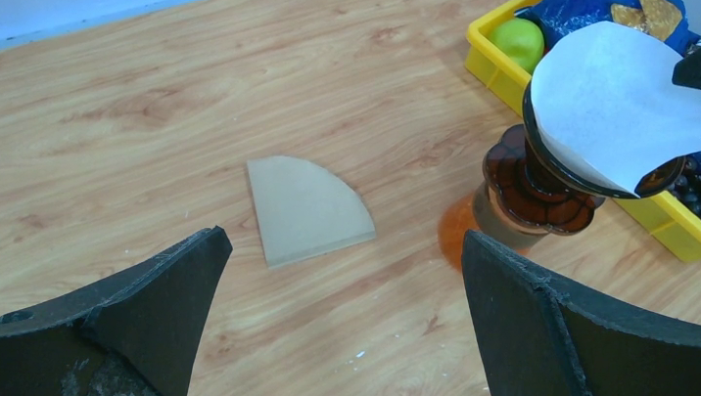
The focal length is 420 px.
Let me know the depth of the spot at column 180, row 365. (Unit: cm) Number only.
11.3
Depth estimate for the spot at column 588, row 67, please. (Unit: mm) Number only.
252
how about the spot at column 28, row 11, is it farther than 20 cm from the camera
yep
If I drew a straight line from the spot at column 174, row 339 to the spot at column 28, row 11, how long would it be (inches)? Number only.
23.0
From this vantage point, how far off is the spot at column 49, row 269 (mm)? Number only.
389
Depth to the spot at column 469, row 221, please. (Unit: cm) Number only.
43.1
